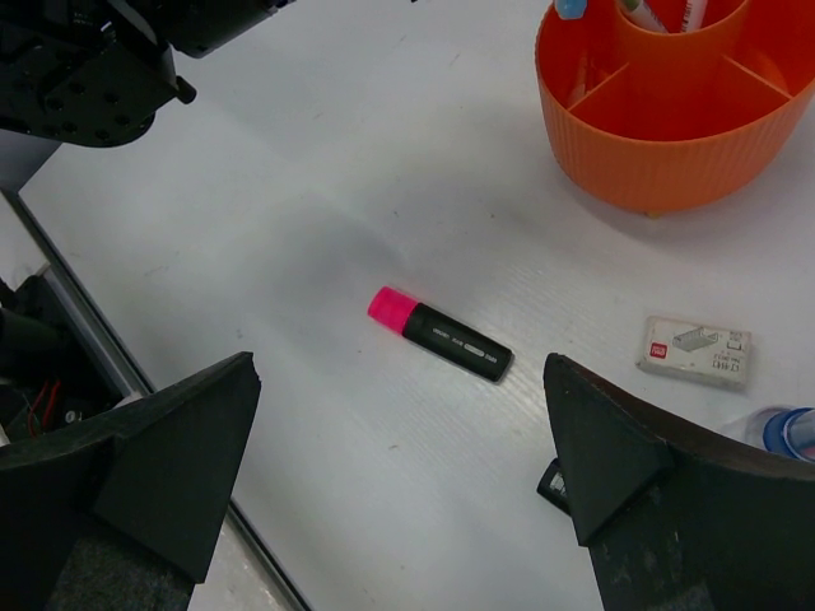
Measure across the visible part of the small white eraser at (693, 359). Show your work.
Real span ≈ 3.2 cm
Opposite edges: (690, 380), (700, 325)
Span in pixels = √((700 − 690)² + (380 − 325)²) = 56 px
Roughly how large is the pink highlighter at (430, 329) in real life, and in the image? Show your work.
Real span ≈ 10.6 cm
Opposite edges: (374, 300), (507, 369)
Span in pixels = √((507 − 374)² + (369 − 300)²) = 150 px
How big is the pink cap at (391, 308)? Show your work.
Real span ≈ 2.4 cm
Opposite edges: (383, 323), (400, 293)
Span in pixels = √((400 − 383)² + (323 − 293)²) = 34 px
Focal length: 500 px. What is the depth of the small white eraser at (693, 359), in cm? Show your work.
Depth = focal length × real span ÷ span in pixels = 500 × 3.2 ÷ 56 = 28.6 cm
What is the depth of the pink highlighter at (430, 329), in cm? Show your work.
Depth = focal length × real span ÷ span in pixels = 500 × 10.6 ÷ 150 = 35.3 cm
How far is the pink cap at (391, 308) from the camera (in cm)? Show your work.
Depth = focal length × real span ÷ span in pixels = 500 × 2.4 ÷ 34 = 35.3 cm
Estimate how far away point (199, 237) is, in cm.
45.7
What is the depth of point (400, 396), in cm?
34.4
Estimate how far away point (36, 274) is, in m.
0.50
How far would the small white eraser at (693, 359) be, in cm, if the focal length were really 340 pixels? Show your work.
Depth = focal length × real span ÷ span in pixels = 340 × 3.2 ÷ 56 = 19.4 cm
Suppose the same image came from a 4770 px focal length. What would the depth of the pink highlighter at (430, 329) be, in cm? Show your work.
Depth = focal length × real span ÷ span in pixels = 4770 × 10.6 ÷ 150 = 337.1 cm
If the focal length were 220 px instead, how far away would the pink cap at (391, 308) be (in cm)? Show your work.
Depth = focal length × real span ÷ span in pixels = 220 × 2.4 ÷ 34 = 15.5 cm
